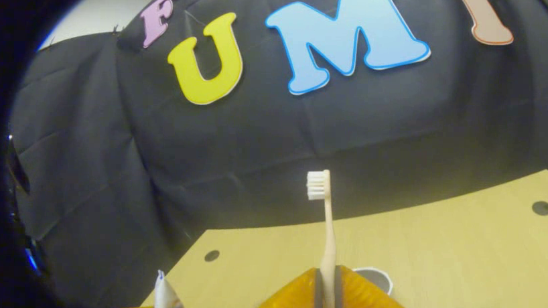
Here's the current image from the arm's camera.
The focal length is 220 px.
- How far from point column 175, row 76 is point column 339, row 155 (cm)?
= 66.8
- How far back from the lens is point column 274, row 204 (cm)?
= 66.3
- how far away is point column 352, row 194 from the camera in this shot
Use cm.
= 52.7
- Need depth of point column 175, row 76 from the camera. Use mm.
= 703
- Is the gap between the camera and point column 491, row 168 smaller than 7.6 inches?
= nope
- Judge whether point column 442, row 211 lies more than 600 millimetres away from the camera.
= nope
